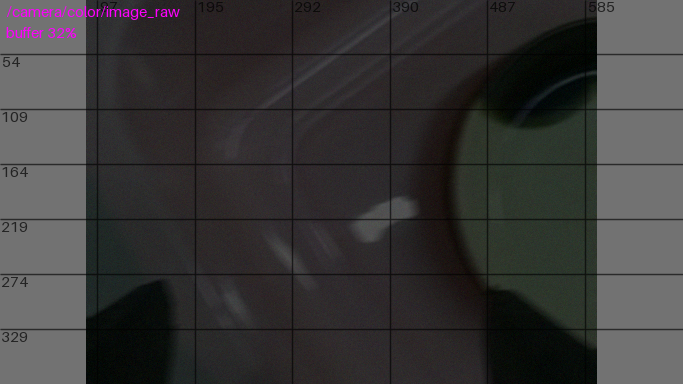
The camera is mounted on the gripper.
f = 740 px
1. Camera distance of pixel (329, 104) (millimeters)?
approximately 356mm
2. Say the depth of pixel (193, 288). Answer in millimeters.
approximately 205mm
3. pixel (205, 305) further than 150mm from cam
yes
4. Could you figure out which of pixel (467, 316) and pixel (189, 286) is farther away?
pixel (467, 316)
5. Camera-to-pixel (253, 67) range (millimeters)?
approximately 340mm
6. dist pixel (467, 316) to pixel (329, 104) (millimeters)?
approximately 122mm
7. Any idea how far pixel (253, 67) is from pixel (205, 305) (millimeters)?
approximately 161mm
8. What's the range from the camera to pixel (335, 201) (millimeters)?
approximately 354mm
